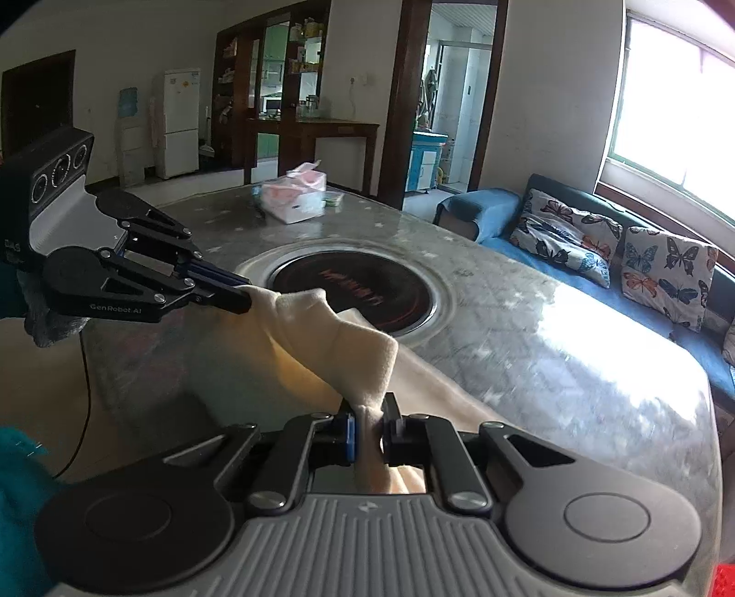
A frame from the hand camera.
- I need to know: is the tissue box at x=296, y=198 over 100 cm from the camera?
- no
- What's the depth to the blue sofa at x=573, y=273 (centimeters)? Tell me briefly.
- Depth: 148.4 cm.
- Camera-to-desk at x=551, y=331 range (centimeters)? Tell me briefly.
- Around 45.2 cm.
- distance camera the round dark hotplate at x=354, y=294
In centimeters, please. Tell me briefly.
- 47.6 cm from the camera.
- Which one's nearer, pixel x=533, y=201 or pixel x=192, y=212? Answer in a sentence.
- Pixel x=192, y=212 is the nearer one.
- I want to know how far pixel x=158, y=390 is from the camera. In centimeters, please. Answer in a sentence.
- Pixel x=158, y=390 sits about 28.5 cm away.
